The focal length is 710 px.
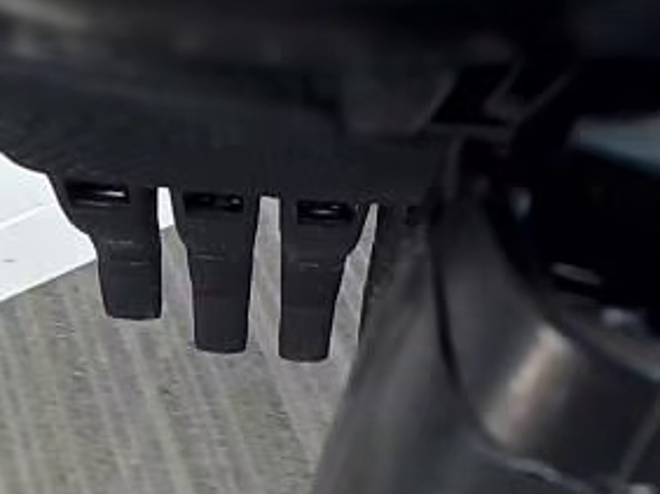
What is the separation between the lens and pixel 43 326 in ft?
2.198

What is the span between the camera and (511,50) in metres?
0.055

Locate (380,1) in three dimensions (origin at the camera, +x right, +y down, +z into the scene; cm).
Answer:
(0.3, -1.6, 5.1)

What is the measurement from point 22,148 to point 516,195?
0.053 meters

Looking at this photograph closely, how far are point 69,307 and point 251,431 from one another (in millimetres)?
221

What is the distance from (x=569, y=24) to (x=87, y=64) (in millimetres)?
35

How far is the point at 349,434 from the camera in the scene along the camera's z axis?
0.067m

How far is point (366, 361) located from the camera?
0.066 metres

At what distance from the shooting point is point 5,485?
60.8cm

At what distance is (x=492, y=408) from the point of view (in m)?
0.052

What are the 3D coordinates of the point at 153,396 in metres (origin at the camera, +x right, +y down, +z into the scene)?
(-0.160, 0.135, 0.626)

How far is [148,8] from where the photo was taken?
5.3 cm

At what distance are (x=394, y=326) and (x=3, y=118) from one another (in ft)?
0.139

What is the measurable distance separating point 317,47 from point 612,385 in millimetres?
32

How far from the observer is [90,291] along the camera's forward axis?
26.67 inches

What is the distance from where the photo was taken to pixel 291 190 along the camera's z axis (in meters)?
0.085

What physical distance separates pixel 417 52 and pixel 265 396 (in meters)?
0.581

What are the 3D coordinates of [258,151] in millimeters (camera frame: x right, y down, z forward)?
(-7, -9, 72)
